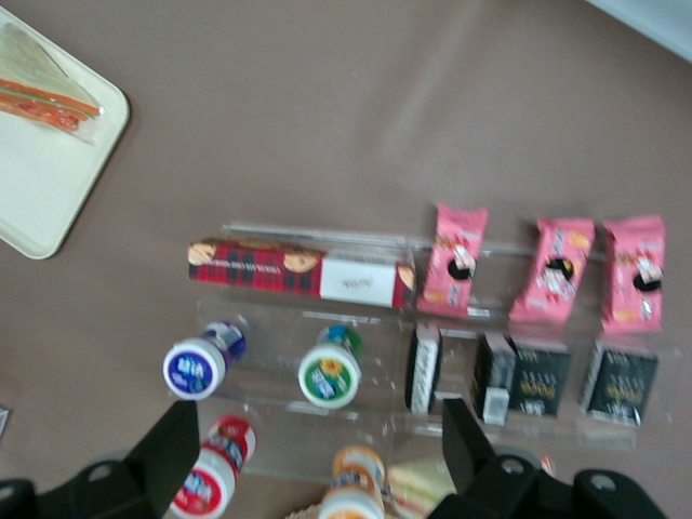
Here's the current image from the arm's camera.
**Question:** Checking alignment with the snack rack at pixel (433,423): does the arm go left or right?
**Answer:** right

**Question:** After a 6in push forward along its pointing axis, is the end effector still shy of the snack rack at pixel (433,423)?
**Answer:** Yes.

